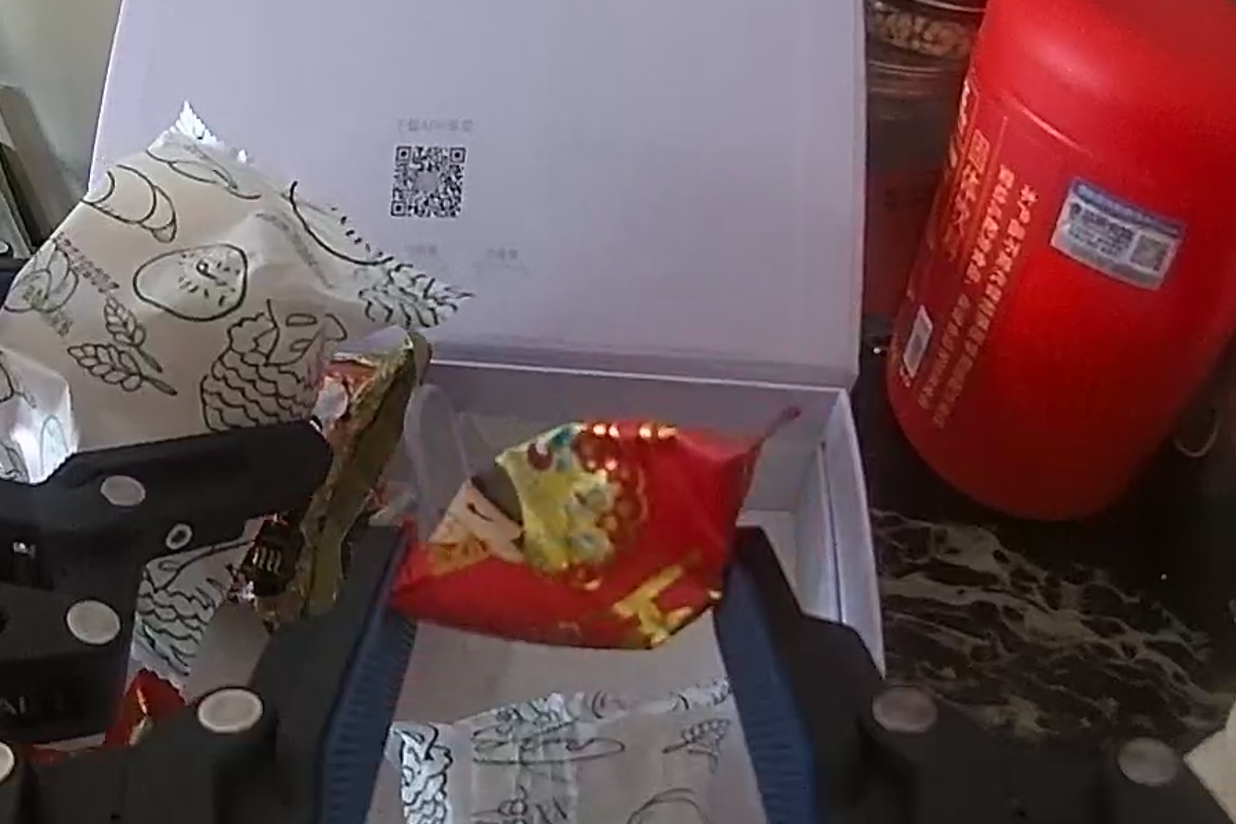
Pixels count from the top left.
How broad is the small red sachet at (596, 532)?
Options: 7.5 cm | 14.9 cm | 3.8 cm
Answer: 3.8 cm
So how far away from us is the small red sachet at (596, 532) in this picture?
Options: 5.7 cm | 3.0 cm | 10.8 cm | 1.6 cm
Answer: 10.8 cm
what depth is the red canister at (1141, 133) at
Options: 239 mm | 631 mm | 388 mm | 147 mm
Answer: 147 mm
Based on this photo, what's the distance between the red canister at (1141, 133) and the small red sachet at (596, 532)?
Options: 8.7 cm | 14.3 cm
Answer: 14.3 cm
